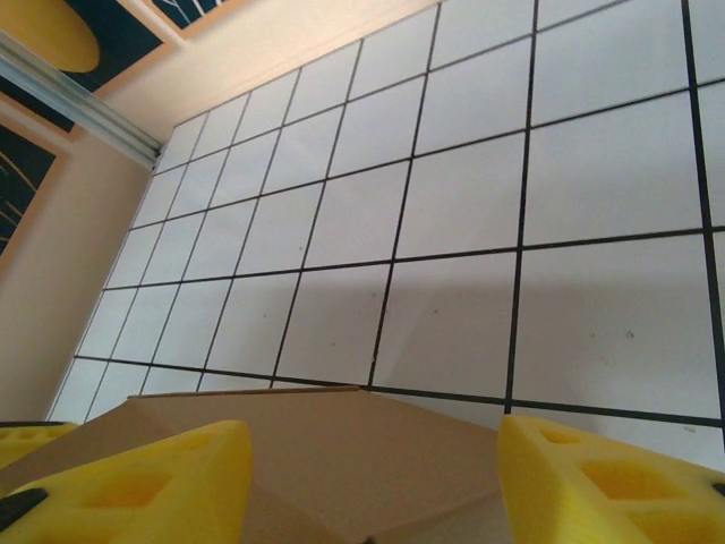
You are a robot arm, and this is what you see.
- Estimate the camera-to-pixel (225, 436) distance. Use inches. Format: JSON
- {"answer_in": 3.2}
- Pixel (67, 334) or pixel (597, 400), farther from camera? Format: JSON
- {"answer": "pixel (67, 334)"}
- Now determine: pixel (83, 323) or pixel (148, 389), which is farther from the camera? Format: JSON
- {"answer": "pixel (83, 323)"}
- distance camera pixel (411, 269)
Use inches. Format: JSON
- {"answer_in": 13.4}
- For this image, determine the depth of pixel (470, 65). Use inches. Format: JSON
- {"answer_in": 15.6}
